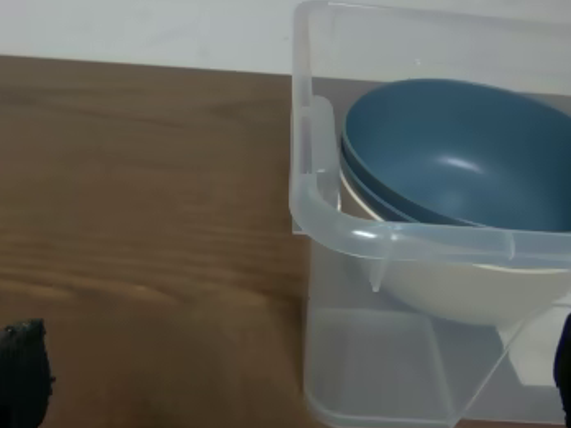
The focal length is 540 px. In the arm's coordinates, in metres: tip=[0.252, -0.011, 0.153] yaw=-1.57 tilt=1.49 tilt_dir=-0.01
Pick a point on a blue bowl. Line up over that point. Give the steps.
Blue bowl: at (473, 156)
Spot straight below the gripper: below the image
Offset right in the image: about 0.140 m
Offset up in the image: about 0.257 m
Image right, in the arm's axes = (cos(yaw), sin(yaw)) = (cos(-1.57), sin(-1.57)) = (0.001, -1.000)
Image up, in the arm's axes = (-sin(yaw), cos(yaw)) = (1.000, 0.001)
Move = offset right * image right + offset up * image up = 0.140 * (0.001, -1.000) + 0.257 * (1.000, 0.001) = (0.257, -0.140) m
Goal = tip + move = (0.252, -0.011) + (0.257, -0.140) = (0.509, -0.151) m
Length of the move = sqrt(0.257^2 + (-0.140)^2) = 0.293 m
Already lined up (within 0.02 m)? 0.293 >= 0.02, so no
